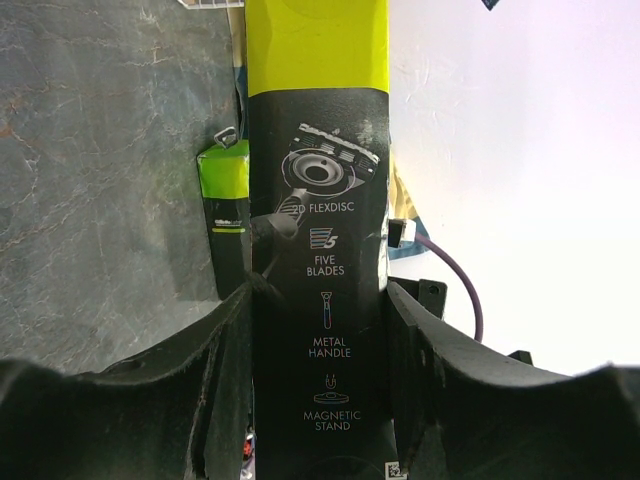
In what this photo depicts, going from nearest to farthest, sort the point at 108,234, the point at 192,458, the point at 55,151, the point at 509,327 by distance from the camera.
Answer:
the point at 192,458, the point at 55,151, the point at 108,234, the point at 509,327

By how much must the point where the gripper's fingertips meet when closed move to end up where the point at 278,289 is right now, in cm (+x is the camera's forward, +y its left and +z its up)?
(-2.2, 1.4, 0.3)

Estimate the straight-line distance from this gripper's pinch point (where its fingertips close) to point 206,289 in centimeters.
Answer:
32.7

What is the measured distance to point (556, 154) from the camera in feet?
2.629

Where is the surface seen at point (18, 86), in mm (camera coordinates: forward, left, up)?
(188, 149, 75)

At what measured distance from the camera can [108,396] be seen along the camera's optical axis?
1.71 inches

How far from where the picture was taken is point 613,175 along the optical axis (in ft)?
2.635

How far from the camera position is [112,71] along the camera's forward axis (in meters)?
0.263

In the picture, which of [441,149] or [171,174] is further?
[441,149]

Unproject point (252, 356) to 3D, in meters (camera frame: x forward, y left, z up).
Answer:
(0.122, 0.023, -0.036)

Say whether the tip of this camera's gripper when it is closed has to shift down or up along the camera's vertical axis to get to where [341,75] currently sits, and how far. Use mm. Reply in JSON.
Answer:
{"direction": "up", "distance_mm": 72}

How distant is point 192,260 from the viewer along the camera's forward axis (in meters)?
0.404

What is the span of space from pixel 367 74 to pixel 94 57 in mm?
207

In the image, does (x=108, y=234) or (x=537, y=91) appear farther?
(x=537, y=91)

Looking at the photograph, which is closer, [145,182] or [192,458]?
[192,458]

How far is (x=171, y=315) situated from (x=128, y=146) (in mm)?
155

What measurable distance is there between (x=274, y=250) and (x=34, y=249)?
0.149 metres

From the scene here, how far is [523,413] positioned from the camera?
0.153 ft

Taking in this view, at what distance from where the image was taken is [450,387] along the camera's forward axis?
64 millimetres

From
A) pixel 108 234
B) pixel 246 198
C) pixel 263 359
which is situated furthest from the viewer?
pixel 246 198

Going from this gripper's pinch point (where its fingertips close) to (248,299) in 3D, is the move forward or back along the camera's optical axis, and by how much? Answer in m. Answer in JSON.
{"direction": "back", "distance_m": 0.026}

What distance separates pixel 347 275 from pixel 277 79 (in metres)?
0.068

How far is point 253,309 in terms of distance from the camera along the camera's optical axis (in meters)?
0.126

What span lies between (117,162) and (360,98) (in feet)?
0.695

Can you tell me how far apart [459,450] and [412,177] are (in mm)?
810

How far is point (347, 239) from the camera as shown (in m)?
0.127

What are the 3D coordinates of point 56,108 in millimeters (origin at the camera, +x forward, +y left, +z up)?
(212, 147, 73)
